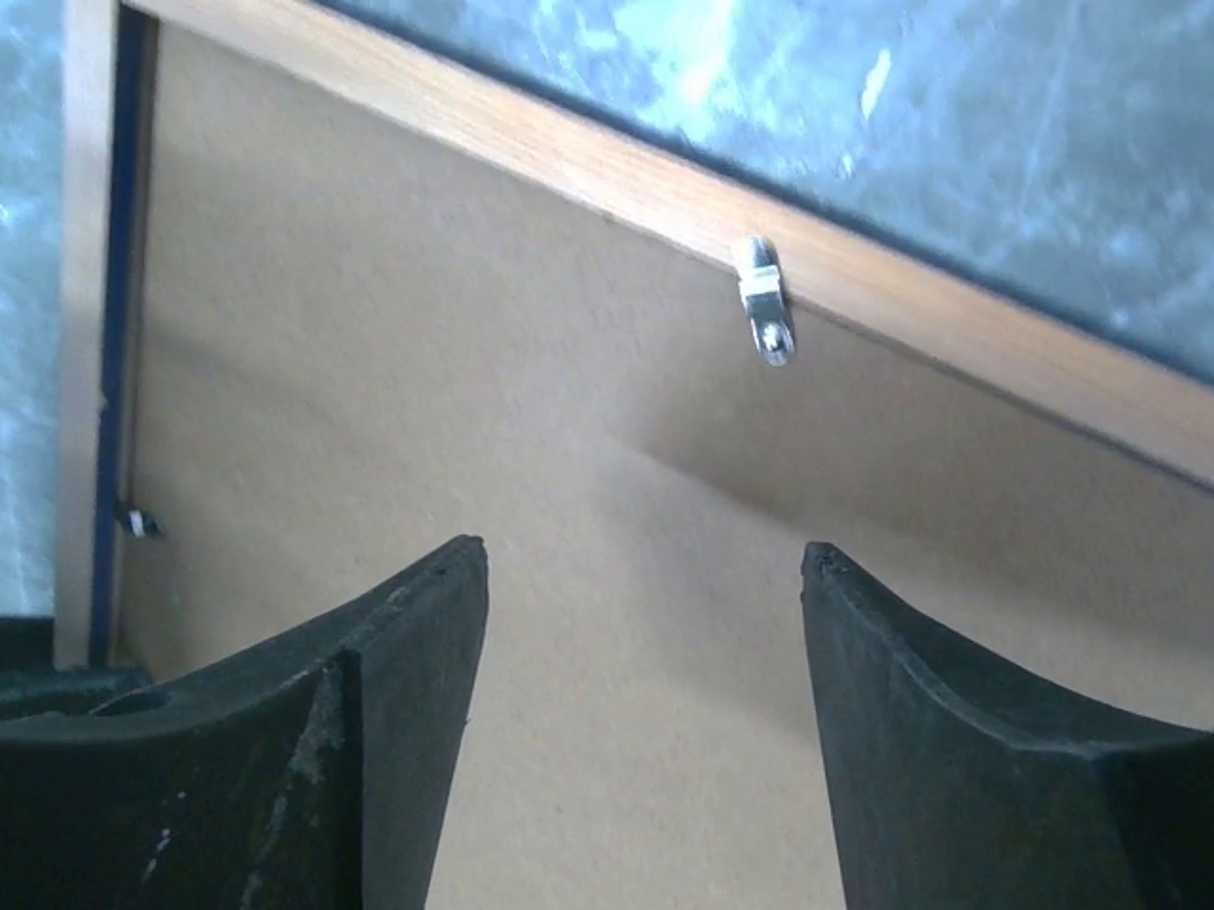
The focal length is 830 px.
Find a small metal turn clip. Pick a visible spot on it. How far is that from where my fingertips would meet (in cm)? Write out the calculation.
Where the fingertips would meet: at (641, 554), depth ~ 14.9 cm
Small metal turn clip: at (750, 251), depth ~ 15.5 cm
Ahead = object depth - fingertip depth = 15.5 - 14.9 = 0.6 cm
Right of the fingertips ~ 2.0 cm
Down from the fingertips ~ -5.6 cm
Distance = sqrt(ahead**2 + right**2 + down**2) = sqrt(0.6**2 + 2.0**2 + (-5.6)**2) = 6.0 cm
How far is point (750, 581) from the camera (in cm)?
18.8
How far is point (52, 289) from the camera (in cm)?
24.6
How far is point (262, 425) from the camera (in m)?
0.222
